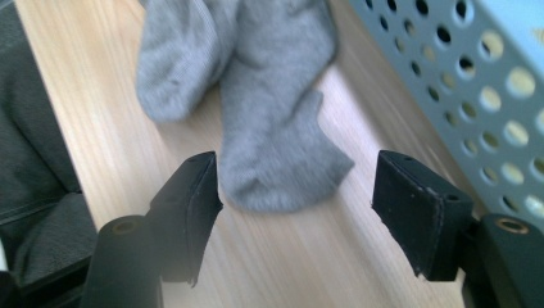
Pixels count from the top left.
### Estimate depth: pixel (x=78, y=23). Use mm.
196 millimetres

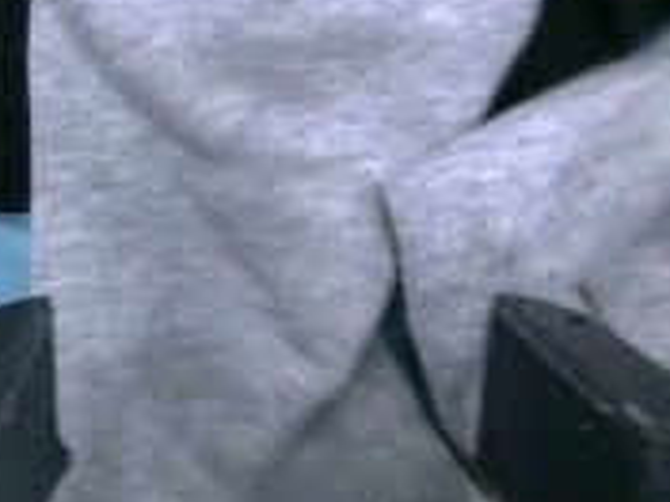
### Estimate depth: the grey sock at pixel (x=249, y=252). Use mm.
104 millimetres

